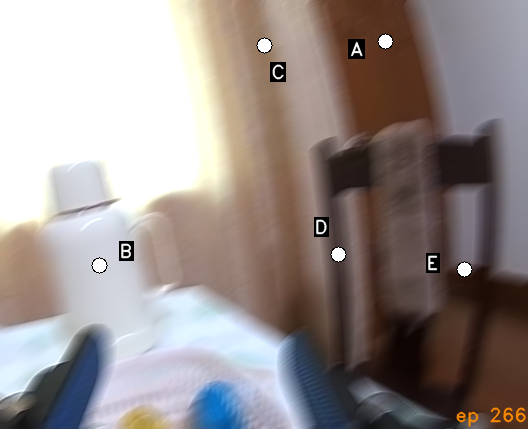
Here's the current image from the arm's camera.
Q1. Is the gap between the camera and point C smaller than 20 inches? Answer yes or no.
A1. no

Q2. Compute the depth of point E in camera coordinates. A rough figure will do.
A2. 79 inches

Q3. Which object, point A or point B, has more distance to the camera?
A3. point A

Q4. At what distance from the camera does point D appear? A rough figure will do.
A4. 32 inches

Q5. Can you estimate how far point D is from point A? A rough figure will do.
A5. 56 inches

